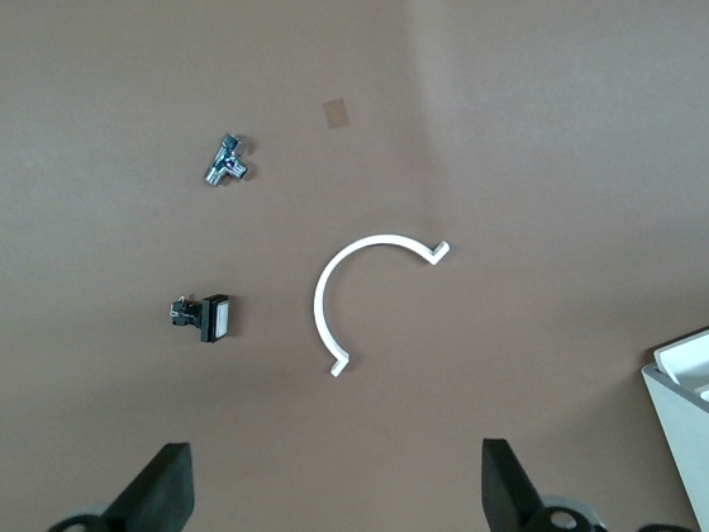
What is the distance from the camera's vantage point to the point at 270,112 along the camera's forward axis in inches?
21.57

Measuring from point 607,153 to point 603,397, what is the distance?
0.286 metres

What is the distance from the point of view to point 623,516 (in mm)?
597

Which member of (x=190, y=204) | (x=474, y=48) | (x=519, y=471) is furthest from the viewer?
(x=190, y=204)

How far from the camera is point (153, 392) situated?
1.960 ft

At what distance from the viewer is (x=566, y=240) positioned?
0.554 meters

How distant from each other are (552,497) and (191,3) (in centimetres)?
71.4

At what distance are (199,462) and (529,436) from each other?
0.405 metres

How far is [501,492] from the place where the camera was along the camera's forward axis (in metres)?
0.121

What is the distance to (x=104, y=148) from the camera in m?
0.560

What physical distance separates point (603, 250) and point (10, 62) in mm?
698

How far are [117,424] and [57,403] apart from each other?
76mm

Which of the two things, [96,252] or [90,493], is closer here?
[96,252]

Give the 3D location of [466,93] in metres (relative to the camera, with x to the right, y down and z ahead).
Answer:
(0.124, -0.191, 0.537)

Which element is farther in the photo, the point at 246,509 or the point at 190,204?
the point at 246,509

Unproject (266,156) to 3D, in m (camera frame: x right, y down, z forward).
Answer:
(-0.098, -0.123, 0.555)

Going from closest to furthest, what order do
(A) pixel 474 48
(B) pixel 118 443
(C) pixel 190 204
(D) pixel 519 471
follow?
1. (D) pixel 519 471
2. (A) pixel 474 48
3. (C) pixel 190 204
4. (B) pixel 118 443

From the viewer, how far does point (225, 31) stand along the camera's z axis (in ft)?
1.763

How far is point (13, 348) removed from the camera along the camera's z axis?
1.958 feet

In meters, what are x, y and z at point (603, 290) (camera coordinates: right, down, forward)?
(0.290, 0.029, 0.560)

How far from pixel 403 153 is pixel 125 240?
0.334 metres

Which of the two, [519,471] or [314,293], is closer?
[519,471]

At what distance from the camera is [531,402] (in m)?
0.582
